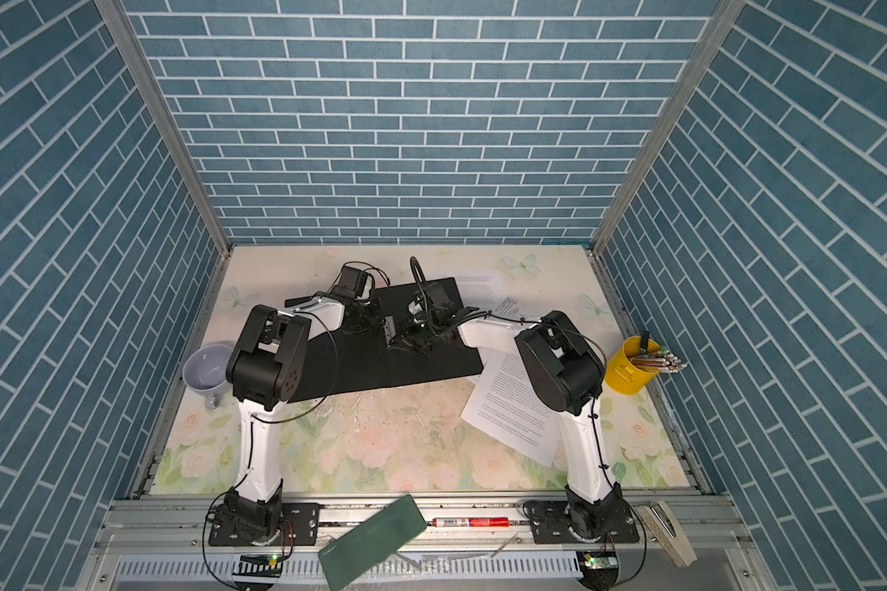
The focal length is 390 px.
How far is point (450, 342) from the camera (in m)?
0.79
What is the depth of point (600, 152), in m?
1.04
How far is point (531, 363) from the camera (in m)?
0.58
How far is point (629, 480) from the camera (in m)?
0.81
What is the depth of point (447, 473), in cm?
81.5
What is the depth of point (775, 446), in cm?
69.0
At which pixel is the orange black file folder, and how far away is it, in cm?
(338, 359), 57.5 cm
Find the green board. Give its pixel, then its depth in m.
(405, 514), 0.749 m
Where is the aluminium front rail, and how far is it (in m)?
(470, 518), 0.754 m
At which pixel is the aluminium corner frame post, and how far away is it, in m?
(643, 180), 1.061 m
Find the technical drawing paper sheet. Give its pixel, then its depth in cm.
(509, 306), 109.1 cm
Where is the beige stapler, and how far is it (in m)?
(661, 525), 0.729 m
